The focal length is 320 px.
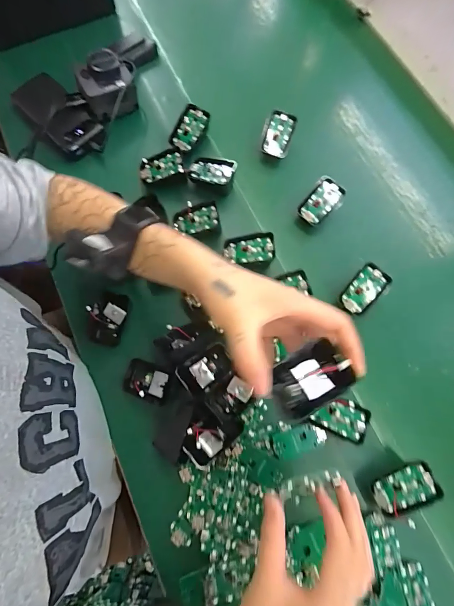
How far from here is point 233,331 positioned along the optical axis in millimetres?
233

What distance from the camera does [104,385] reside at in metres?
0.402

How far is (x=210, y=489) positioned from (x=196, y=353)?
0.507 ft

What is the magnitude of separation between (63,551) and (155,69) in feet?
2.214

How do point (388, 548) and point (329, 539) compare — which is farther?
point (388, 548)

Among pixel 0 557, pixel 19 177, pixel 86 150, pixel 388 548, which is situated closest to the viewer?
pixel 0 557

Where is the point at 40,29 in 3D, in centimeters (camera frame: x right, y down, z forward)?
(-33.5, -49.2, 56.7)

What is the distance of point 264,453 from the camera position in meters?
0.379

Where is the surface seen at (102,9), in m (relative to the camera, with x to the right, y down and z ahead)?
(-0.221, -0.522, 0.560)

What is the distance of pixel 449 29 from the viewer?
2.091 feet

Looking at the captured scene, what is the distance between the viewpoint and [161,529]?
1.193 ft

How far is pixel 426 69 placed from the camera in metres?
0.613

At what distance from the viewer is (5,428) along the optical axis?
0.211 metres

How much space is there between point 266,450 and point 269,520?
0.432 feet

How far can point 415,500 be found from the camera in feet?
1.145

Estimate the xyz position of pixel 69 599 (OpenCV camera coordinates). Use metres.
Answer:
(-0.309, 0.582, 0.619)

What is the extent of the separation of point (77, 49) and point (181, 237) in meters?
0.555

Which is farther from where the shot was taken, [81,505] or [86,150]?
[86,150]

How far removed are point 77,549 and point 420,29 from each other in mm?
981

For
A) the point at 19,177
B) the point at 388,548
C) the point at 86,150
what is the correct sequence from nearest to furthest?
the point at 19,177
the point at 388,548
the point at 86,150

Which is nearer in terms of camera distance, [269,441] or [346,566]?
[346,566]

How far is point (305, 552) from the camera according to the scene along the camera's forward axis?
0.343 meters

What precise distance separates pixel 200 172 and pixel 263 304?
0.984 ft
